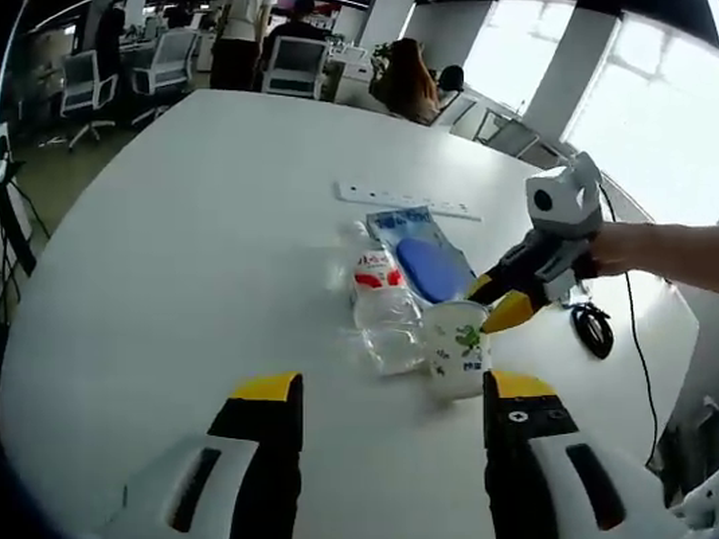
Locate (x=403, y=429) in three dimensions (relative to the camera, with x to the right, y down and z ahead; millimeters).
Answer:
(35, 140, 218)

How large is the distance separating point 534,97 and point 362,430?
11.449 ft

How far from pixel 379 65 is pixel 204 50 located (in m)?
4.08

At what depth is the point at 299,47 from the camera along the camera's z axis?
169.0 centimetres

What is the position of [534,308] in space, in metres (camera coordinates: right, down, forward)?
(0.157, 0.038, 0.221)

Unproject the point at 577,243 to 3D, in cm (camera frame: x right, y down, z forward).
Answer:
(21.4, -2.2, 21.9)

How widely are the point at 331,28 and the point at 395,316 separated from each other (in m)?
6.50

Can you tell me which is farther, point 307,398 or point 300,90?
point 300,90

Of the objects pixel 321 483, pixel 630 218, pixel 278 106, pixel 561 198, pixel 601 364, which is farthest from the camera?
pixel 630 218

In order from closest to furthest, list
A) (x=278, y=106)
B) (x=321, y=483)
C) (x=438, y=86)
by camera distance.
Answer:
1. (x=321, y=483)
2. (x=278, y=106)
3. (x=438, y=86)

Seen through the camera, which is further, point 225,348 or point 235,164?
point 235,164

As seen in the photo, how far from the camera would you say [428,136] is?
2.851 ft

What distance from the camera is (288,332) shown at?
25.9 centimetres

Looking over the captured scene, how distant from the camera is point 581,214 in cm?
20.3

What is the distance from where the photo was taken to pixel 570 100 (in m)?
1.86

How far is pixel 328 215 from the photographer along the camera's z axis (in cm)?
40.1

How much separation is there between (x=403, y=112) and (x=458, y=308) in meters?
1.82

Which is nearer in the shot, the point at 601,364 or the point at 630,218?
the point at 601,364

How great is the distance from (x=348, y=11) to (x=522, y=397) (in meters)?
6.69

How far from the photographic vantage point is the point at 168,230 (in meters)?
0.29

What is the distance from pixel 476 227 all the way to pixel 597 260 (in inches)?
11.44

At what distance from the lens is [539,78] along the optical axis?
7.354 feet

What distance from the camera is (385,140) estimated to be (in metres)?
0.70
